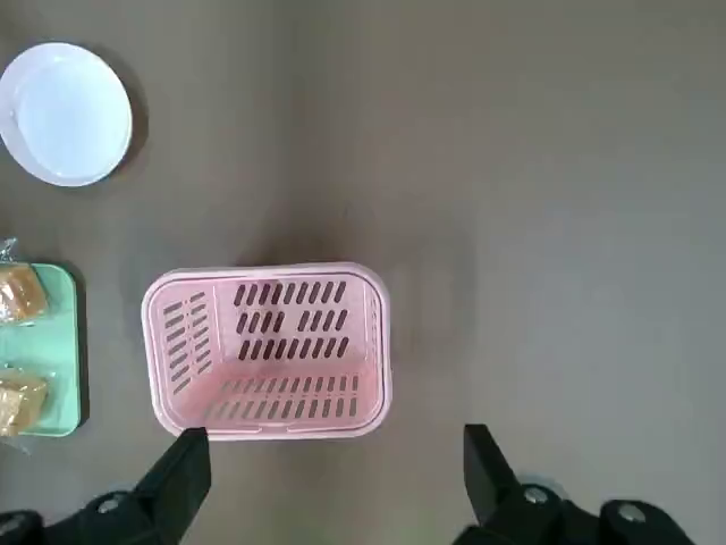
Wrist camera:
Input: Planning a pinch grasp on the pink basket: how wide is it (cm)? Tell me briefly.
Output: The pink basket: about 19 cm.
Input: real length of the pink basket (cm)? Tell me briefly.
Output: Around 27 cm, longest side.
